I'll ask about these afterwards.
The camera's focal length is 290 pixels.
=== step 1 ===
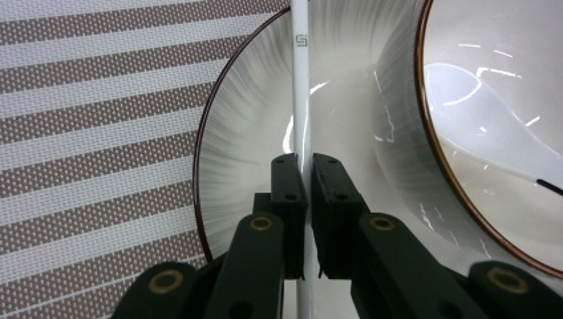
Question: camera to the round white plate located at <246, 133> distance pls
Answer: about 130 mm

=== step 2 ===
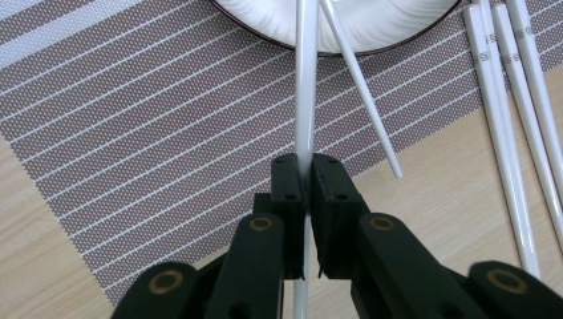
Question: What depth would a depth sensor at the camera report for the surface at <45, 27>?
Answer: about 163 mm

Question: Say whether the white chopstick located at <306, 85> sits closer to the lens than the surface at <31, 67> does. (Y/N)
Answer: Y

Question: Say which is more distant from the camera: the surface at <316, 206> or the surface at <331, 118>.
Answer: the surface at <331, 118>

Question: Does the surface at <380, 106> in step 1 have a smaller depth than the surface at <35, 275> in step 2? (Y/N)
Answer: Y

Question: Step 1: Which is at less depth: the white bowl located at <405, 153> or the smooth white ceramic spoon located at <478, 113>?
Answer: the white bowl

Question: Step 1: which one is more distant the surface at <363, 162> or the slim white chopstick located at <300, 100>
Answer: the surface at <363, 162>

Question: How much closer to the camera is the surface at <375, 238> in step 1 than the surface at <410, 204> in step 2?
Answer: 128 mm

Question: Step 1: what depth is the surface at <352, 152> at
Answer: about 145 mm

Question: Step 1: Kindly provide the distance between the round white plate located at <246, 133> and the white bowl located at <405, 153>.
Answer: about 69 mm

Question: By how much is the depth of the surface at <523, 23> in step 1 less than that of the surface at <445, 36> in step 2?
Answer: 63 mm

